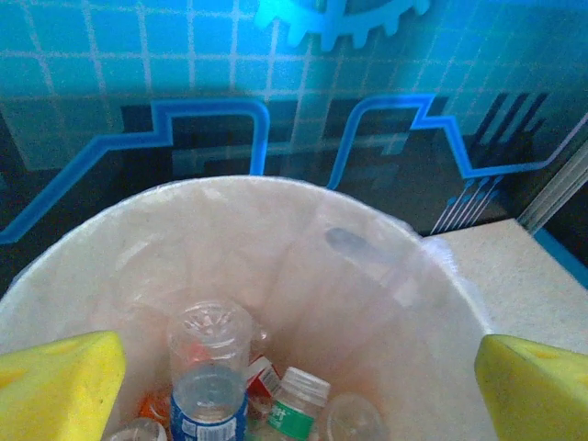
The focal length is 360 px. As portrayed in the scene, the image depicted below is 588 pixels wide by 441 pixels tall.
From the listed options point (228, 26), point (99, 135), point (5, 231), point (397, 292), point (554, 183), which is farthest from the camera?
point (554, 183)

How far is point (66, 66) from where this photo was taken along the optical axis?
0.917 ft

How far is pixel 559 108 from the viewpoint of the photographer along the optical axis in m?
0.57

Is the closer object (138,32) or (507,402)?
(507,402)

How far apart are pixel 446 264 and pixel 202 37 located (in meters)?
0.27

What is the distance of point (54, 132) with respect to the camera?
31.1 centimetres

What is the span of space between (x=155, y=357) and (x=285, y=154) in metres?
0.26

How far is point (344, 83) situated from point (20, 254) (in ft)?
1.31

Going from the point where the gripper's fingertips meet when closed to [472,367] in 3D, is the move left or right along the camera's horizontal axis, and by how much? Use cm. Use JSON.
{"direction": "right", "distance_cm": 10.2}

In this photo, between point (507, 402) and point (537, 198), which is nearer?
point (507, 402)

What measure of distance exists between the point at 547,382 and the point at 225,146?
0.36m

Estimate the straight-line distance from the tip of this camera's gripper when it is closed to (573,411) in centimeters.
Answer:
5.7

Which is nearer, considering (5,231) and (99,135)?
(99,135)

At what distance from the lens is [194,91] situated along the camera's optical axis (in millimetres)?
333

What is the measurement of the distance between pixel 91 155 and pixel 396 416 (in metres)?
0.35

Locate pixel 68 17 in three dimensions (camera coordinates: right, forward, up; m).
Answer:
(-0.165, 0.259, 0.148)

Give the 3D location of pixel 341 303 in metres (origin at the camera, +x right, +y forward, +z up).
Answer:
(0.041, 0.310, -0.072)

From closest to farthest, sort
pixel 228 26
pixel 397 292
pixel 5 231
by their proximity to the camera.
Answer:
pixel 397 292, pixel 228 26, pixel 5 231

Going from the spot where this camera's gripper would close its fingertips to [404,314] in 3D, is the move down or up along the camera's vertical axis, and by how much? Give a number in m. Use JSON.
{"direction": "down", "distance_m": 0.035}

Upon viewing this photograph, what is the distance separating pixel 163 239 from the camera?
0.26 m

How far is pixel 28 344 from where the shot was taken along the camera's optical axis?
180mm

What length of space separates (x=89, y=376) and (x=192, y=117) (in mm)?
307

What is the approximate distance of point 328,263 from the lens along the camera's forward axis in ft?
0.98

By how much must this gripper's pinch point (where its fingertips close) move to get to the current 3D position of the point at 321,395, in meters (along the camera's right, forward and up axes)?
(0.021, 0.198, -0.109)

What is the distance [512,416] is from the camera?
79 millimetres

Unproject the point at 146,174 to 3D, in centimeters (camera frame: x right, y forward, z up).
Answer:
(-15.5, 37.5, 4.8)

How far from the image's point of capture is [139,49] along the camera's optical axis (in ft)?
0.95
